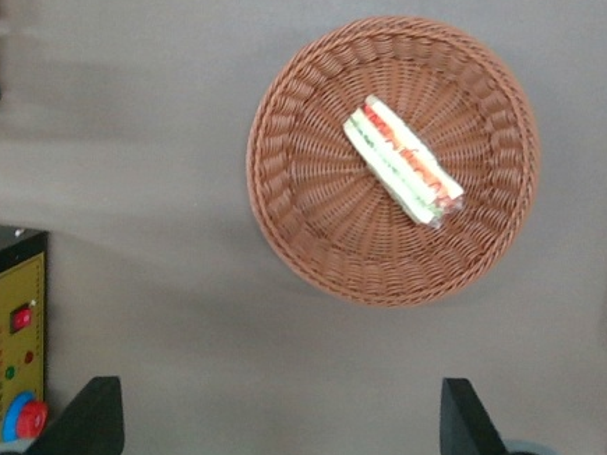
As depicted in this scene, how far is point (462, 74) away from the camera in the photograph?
539mm

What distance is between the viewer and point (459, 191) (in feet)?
1.548

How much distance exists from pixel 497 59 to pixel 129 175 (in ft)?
1.352

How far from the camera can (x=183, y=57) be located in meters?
0.586

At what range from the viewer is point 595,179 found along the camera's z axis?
1.903 ft

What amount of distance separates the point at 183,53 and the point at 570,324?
0.534 metres

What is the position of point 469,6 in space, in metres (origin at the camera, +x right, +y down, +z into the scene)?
(0.174, -0.231, 0.551)

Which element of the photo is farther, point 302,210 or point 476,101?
point 302,210

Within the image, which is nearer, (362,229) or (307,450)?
(362,229)

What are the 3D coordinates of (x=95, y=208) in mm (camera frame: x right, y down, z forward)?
(-239, -22, 632)

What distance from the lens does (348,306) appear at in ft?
2.080

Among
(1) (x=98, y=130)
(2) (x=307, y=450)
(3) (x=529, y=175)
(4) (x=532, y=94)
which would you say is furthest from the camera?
(2) (x=307, y=450)

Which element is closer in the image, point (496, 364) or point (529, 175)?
point (529, 175)

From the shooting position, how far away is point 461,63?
1.727 ft

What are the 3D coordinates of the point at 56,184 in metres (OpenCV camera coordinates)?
(-0.282, -0.049, 0.629)

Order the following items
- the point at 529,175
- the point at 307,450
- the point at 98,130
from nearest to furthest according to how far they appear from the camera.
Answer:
the point at 529,175, the point at 98,130, the point at 307,450

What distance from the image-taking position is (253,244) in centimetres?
62.7

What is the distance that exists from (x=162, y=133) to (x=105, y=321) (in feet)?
0.784

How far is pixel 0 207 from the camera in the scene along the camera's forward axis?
0.640 m

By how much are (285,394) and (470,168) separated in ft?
1.137

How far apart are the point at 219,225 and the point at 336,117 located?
18.1 centimetres

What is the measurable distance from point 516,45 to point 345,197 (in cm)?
24.3

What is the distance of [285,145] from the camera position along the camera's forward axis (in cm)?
57.7
